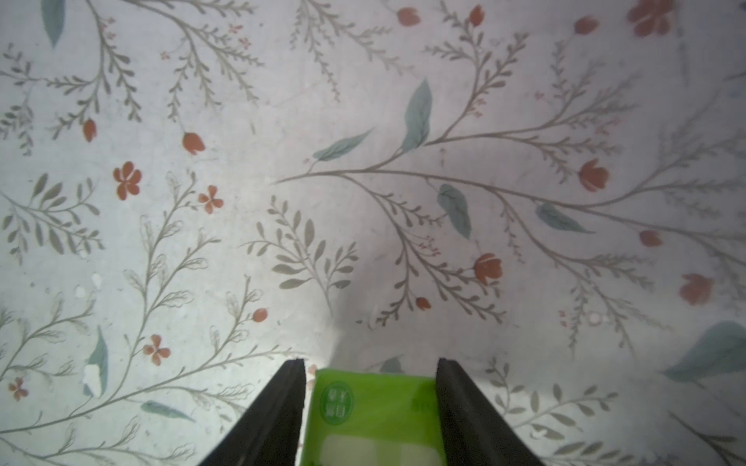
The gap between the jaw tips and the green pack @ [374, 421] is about 0.013 m.
